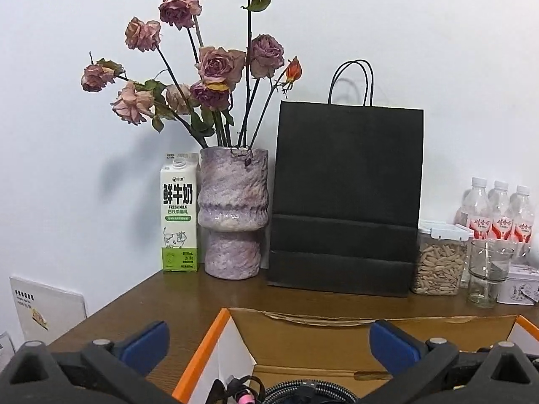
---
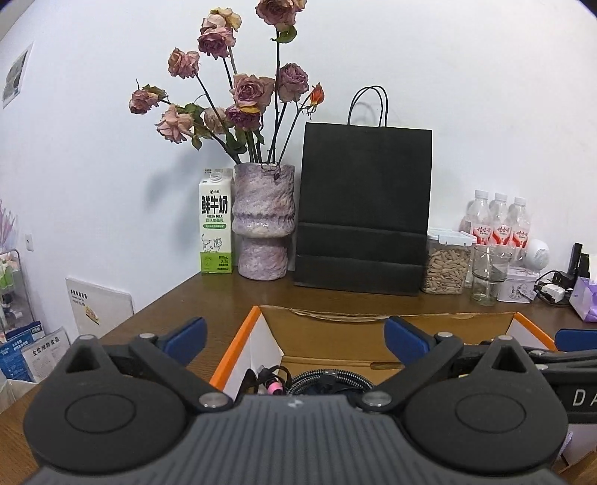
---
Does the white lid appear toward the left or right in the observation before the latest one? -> right
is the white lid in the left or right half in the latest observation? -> right
